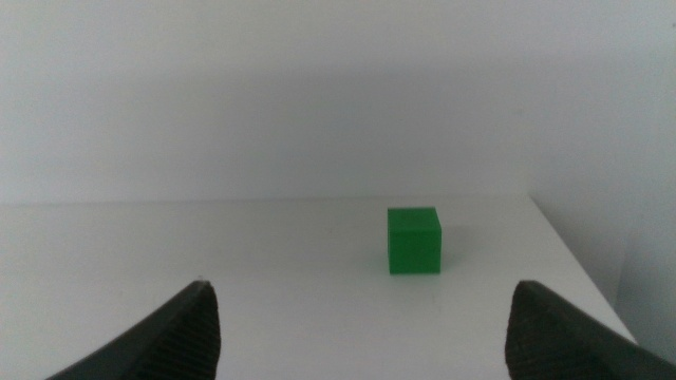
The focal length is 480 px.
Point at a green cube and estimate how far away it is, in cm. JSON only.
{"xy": [413, 242], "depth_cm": 46.2}
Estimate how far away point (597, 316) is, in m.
0.410
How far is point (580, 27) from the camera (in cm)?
54.9
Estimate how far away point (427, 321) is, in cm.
41.8
